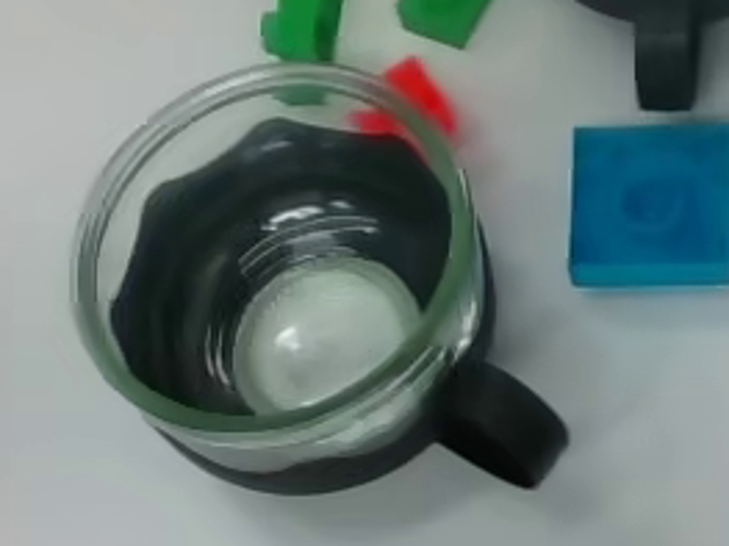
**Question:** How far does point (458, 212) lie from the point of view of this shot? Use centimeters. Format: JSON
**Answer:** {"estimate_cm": 30.0}

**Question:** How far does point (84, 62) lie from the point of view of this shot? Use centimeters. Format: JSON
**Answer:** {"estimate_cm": 39.5}

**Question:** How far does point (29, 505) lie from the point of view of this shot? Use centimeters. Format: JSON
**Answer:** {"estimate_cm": 34.8}

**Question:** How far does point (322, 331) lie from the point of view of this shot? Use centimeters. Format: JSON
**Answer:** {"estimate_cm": 35.1}

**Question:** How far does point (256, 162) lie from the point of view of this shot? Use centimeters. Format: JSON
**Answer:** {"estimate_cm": 34.0}

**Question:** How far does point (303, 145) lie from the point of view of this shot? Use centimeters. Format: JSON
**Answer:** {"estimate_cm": 33.7}

